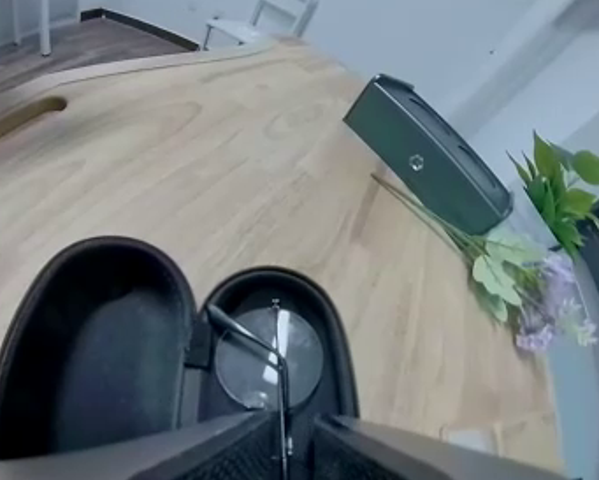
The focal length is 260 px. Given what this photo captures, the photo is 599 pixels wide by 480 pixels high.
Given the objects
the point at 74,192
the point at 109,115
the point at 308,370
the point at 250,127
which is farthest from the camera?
the point at 250,127

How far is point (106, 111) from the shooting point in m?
0.20

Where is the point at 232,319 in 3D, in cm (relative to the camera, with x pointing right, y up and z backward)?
(-3.3, -3.8, -12.3)

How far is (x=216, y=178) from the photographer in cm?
20.3

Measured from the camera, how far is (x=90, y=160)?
162 millimetres

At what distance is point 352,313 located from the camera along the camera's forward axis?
18.2 centimetres

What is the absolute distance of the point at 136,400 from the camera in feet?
0.31

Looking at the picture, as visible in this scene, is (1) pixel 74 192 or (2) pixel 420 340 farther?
(2) pixel 420 340

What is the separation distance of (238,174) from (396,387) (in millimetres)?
204

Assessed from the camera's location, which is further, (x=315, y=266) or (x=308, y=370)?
(x=315, y=266)

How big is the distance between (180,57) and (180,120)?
16.2cm

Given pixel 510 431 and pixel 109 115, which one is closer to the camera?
pixel 510 431

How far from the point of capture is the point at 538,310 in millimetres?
246

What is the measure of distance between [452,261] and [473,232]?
48mm

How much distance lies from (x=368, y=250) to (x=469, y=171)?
208 mm

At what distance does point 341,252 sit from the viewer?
21.5cm

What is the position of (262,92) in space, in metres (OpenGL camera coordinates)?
(-0.047, 0.192, -0.330)

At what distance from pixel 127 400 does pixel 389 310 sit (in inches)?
7.35

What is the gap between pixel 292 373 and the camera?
11.7 centimetres

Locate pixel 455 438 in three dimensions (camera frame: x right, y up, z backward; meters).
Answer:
(0.117, -0.141, -0.142)

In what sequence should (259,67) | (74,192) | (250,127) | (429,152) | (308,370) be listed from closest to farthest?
(308,370) < (74,192) < (250,127) < (429,152) < (259,67)

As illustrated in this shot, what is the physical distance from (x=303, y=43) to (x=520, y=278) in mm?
698

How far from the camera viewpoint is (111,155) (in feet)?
0.57
